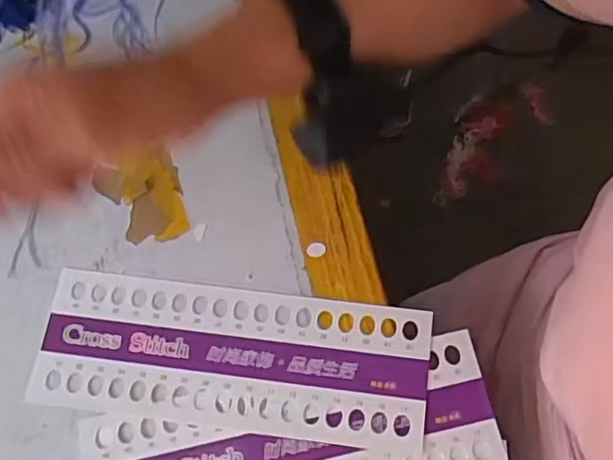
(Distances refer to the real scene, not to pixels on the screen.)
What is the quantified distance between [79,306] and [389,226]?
2.665ft

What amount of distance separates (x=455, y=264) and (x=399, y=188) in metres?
0.184

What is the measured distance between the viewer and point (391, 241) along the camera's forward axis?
3.803ft

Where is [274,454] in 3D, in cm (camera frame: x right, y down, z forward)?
(-1.8, 13.1, 36.0)

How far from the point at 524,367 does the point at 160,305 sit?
24.1cm

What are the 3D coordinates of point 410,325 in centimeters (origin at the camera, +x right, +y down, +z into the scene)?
(6.6, 6.0, 37.7)

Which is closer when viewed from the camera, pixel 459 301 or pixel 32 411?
pixel 32 411

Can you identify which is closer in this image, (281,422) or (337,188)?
(281,422)

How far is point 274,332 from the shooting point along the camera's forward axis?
15.16 inches

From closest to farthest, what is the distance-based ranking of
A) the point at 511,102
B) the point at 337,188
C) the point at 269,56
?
the point at 269,56 → the point at 337,188 → the point at 511,102

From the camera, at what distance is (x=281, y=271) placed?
0.399 m

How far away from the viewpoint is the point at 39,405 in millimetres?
383

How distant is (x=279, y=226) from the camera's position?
16.06 inches

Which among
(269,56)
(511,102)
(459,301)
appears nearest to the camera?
(269,56)

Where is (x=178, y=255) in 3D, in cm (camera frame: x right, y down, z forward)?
(-8.4, 1.7, 41.0)

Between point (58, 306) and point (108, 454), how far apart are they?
0.099 meters

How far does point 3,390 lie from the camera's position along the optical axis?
38.8 centimetres

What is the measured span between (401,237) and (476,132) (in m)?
0.250

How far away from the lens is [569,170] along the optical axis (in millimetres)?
1111

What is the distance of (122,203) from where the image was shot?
0.427 metres

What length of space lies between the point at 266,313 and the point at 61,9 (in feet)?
0.974

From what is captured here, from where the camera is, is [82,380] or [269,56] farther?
[82,380]

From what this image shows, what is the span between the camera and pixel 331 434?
36.0 cm
